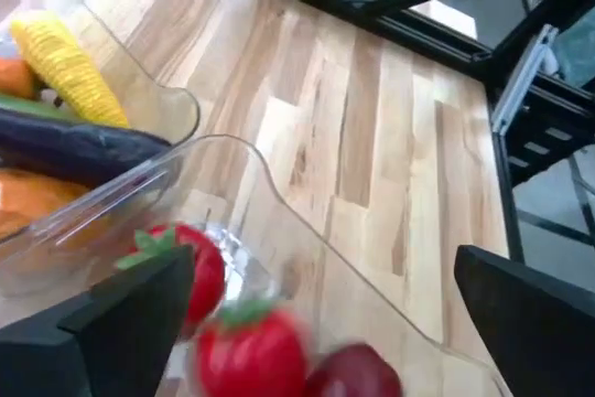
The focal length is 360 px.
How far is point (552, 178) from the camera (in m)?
2.026
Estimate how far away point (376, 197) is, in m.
0.389
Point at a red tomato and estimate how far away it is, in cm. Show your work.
Position in the image: (251, 354)
Endpoints: (196, 352), (304, 352)
Size in pixels = 304 - 196 = 108 px
Physical size ~ 6.6 cm
Depth = focal length * physical size / size in pixels = 360 * 6.6 / 108 = 22.0 cm
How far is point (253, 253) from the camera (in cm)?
31.4
